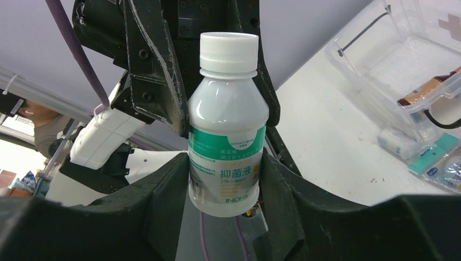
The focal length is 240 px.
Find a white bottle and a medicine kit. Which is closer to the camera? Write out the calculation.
White bottle: at (228, 106), depth: about 11.0 cm
Medicine kit: at (392, 51), depth: about 48.2 cm
Depths: 11.0 < 48.2
Answer: white bottle
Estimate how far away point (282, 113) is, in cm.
63.8
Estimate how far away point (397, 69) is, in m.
0.46
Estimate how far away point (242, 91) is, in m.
0.11
